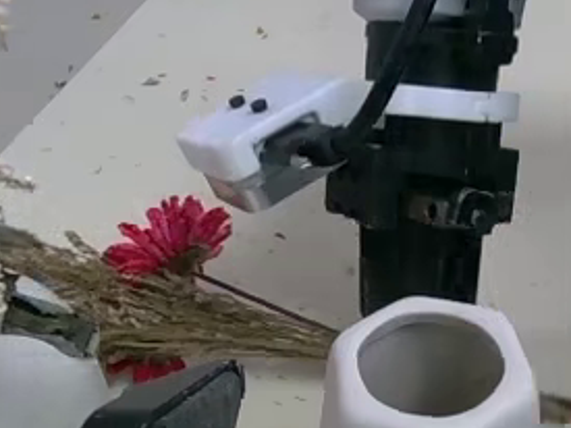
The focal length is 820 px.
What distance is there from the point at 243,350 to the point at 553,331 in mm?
137

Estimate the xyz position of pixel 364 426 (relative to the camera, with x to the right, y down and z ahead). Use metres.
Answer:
(0.015, 0.040, 0.150)

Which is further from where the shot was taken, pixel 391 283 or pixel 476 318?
pixel 391 283

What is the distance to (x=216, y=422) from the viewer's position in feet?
0.32

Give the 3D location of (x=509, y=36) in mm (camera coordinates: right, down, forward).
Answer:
(75, -60, 276)

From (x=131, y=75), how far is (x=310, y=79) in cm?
31.3

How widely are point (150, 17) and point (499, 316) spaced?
50.8 centimetres

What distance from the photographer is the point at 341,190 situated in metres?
0.28

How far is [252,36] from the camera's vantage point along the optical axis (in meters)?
0.60

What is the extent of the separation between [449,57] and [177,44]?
0.35m

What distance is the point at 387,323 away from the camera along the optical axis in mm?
172

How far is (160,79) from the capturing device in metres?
0.56

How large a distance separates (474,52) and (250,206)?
0.09m

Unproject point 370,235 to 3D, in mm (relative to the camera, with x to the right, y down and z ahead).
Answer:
(30, 8, 290)

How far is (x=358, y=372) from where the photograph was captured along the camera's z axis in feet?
0.53

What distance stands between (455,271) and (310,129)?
0.07 metres

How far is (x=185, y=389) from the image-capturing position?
9.0cm

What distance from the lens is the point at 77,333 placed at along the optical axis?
8.98 inches

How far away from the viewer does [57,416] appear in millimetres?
220
